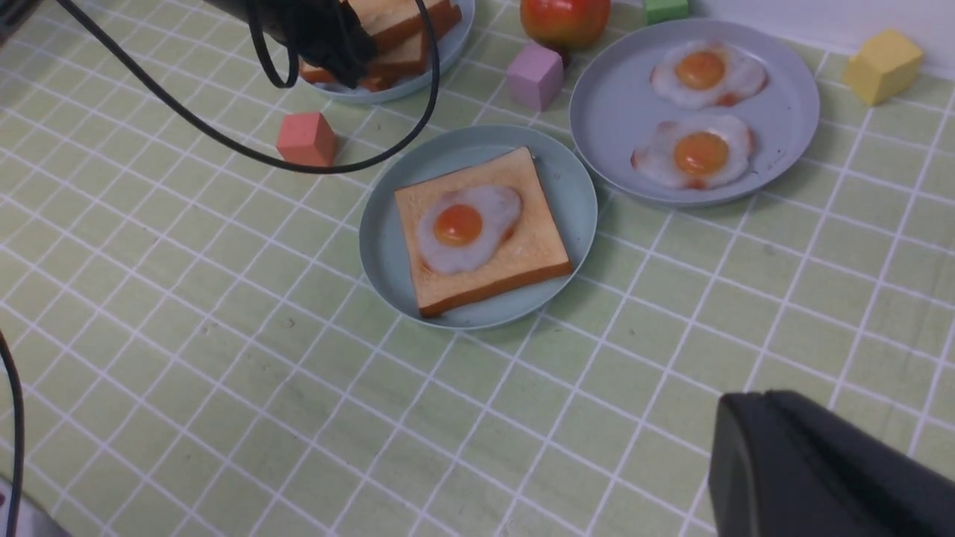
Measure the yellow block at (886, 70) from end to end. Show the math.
Actual size ≈ 4.6 cm
Opposite edges: (862, 46), (905, 89)
Apparent size = √((905 − 862)² + (89 − 46)²) = 61 px
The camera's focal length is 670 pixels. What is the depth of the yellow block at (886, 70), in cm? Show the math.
Distance from the camera = focal length × actual size / apparent size = 670 × 4.6 / 61 = 50.5 cm
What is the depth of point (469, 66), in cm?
62.4
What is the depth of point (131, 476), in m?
0.488
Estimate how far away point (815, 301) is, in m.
0.450
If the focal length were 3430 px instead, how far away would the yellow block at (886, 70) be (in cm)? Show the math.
Distance from the camera = focal length × actual size / apparent size = 3430 × 4.6 / 61 = 258.7 cm
